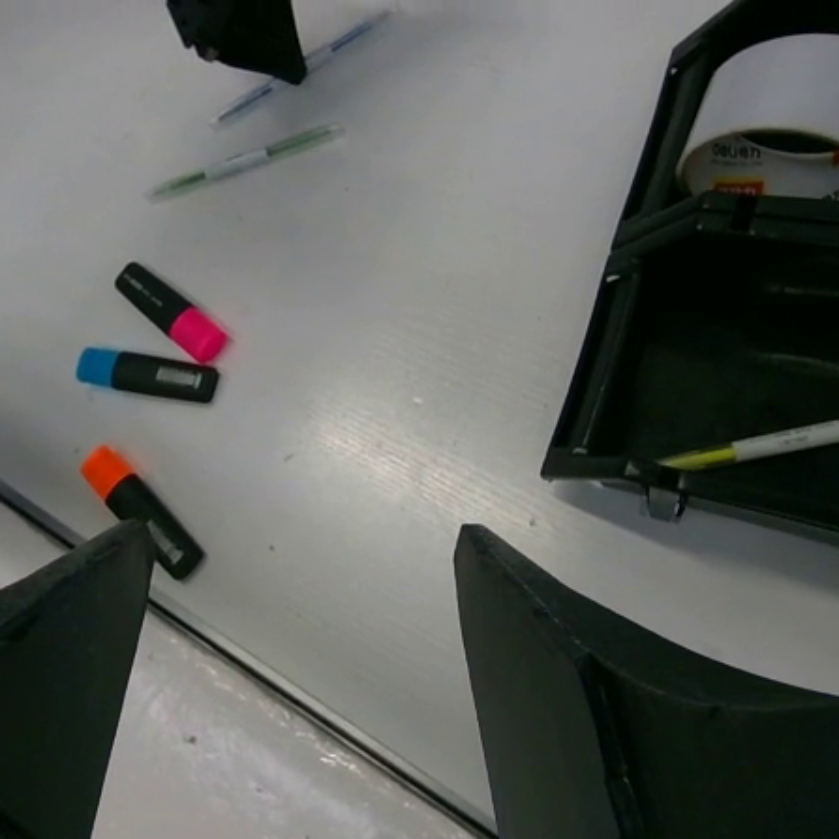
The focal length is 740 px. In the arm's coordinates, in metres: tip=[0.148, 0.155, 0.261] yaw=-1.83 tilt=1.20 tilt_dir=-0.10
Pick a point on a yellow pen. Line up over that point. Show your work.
Yellow pen: at (781, 442)
Where the gripper would land: (515, 618)
Error right in the image ≈ 0.127 m
Error up in the image ≈ 0.074 m
Image right, in the arm's axes = (cos(yaw), sin(yaw)) = (cos(-1.83), sin(-1.83)) = (-0.256, -0.967)
Image up, in the arm's axes = (-sin(yaw), cos(yaw)) = (0.967, -0.256)
Move = error right × image right + error up × image up = 0.127 × (-0.256, -0.967) + 0.074 × (0.967, -0.256) = (0.039, -0.142) m
New position = tip + move = (0.148, 0.155) + (0.039, -0.142) = (0.187, 0.013) m
Distance to move = √(0.039² + (-0.142)²) = 0.147 m
Lined up already (within 0.02 m)? 0.147 ≥ 0.02, so no
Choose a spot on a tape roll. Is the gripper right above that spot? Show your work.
Tape roll: at (785, 102)
Where the gripper would land: (515, 618)
Error right in the image ≈ 0.140 m
Error up in the image ≈ 0.198 m
Image right, in the arm's axes = (cos(yaw), sin(yaw)) = (cos(-1.83), sin(-1.83)) = (-0.256, -0.967)
Image up, in the arm's axes = (-sin(yaw), cos(yaw)) = (0.967, -0.256)
Move = error right × image right + error up × image up = 0.140 × (-0.256, -0.967) + 0.198 × (0.967, -0.256) = (0.156, -0.186) m
New position = tip + move = (0.148, 0.155) + (0.156, -0.186) = (0.304, -0.031) m
Distance to move = √(0.156² + (-0.186)²) = 0.243 m
Lined up (within 0.02 m)? 0.243 ≥ 0.02, so no
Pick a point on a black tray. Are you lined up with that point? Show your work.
Black tray: at (592, 374)
Where the gripper would land: (515, 618)
Error right in the image ≈ 0.050 m
Error up in the image ≈ 0.111 m
Image right, in the arm's axes = (cos(yaw), sin(yaw)) = (cos(-1.83), sin(-1.83)) = (-0.256, -0.967)
Image up, in the arm's axes = (-sin(yaw), cos(yaw)) = (0.967, -0.256)
Move = error right × image right + error up × image up = 0.050 × (-0.256, -0.967) + 0.111 × (0.967, -0.256) = (0.095, -0.077) m
New position = tip + move = (0.148, 0.155) + (0.095, -0.077) = (0.243, 0.078) m
Distance to move = √(0.095² + (-0.077)²) = 0.122 m
Lined up (within 0.02 m)? 0.122 ≥ 0.02, so no
